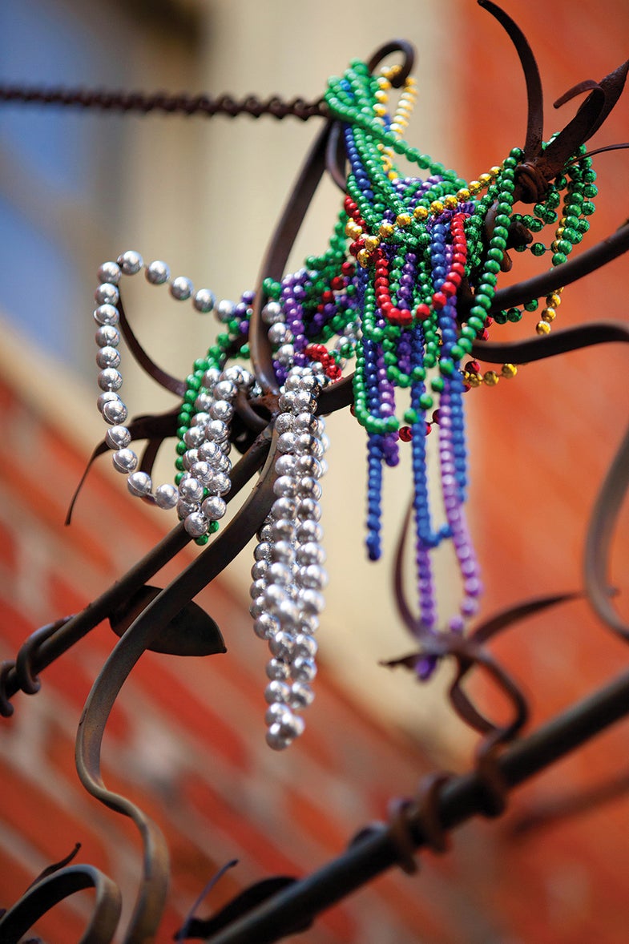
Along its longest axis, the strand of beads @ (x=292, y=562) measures 0.185 m.
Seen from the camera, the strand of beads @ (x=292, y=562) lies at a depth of 0.816 m.
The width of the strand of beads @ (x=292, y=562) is 0.032 m.
